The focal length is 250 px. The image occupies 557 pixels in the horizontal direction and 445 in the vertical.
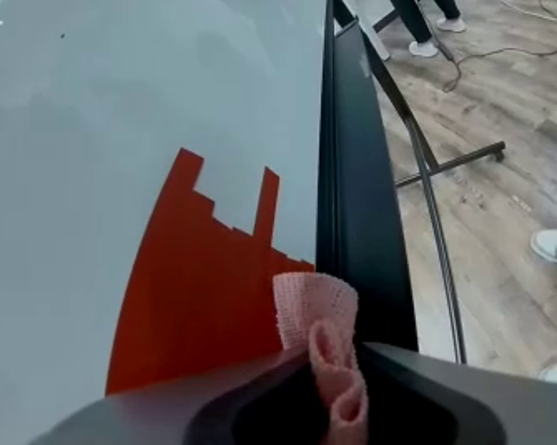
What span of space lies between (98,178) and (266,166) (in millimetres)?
78

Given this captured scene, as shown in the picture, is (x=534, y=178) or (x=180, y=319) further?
(x=534, y=178)

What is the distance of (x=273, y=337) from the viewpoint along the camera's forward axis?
10.0 centimetres

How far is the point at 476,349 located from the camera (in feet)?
1.922

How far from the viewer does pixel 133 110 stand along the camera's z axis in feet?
0.281

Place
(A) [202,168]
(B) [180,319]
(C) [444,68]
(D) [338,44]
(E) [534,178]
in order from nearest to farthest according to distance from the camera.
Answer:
(B) [180,319] → (A) [202,168] → (D) [338,44] → (E) [534,178] → (C) [444,68]

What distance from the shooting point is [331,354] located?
92 mm

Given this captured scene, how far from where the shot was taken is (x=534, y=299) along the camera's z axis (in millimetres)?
503

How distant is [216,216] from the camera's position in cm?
10.1

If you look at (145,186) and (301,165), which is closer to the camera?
(145,186)

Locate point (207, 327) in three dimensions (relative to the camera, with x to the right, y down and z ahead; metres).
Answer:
(-0.025, 0.036, 0.084)

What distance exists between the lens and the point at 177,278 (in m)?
0.083

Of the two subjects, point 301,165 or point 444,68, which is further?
point 444,68

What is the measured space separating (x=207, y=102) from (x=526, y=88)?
4.596 ft

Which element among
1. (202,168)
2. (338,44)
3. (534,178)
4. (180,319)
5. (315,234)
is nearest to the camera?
(180,319)

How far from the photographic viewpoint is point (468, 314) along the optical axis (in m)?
0.648

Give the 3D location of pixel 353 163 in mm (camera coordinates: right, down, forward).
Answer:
(51, -41, 164)

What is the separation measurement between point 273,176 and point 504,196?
0.981 meters

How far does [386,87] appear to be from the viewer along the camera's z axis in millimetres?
621

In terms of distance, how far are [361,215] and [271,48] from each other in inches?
5.83

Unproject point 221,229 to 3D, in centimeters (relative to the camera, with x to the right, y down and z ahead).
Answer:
(-2.2, 0.3, 10.1)

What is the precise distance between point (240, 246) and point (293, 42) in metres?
0.211
